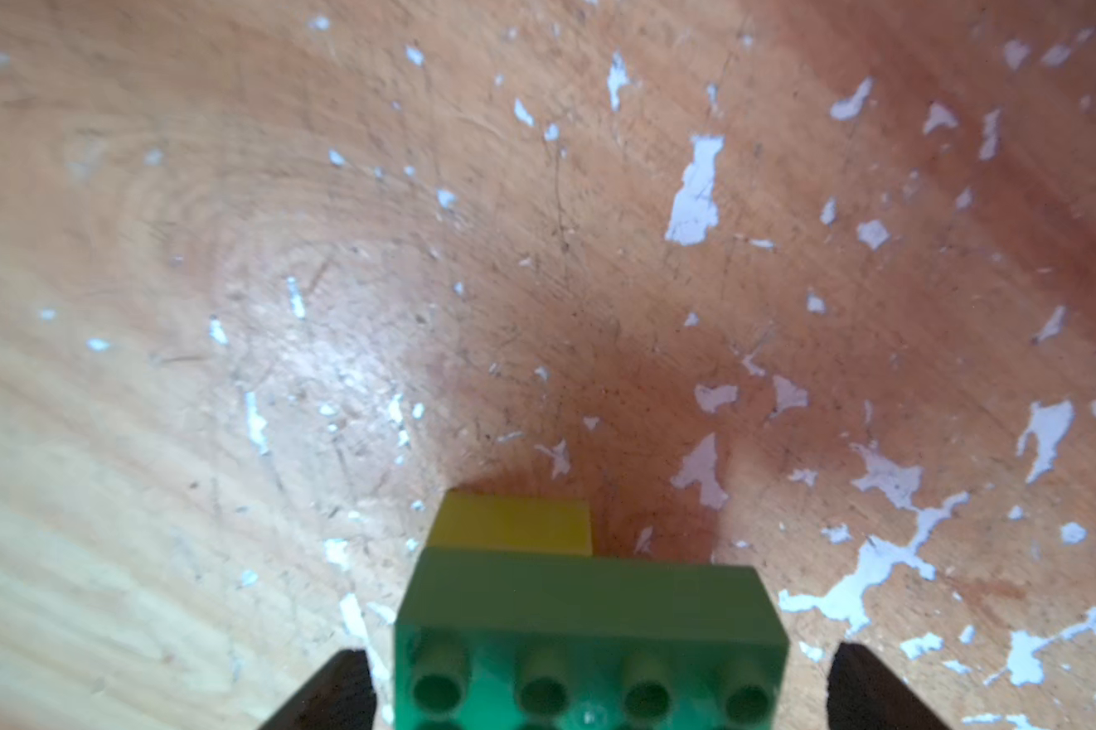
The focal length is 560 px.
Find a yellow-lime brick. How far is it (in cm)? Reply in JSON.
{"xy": [515, 523], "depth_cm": 11.3}
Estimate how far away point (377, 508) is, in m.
0.122
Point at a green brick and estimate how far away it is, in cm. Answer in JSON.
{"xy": [590, 701], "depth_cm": 8.9}
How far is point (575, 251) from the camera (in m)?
0.111
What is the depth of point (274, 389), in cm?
11.4
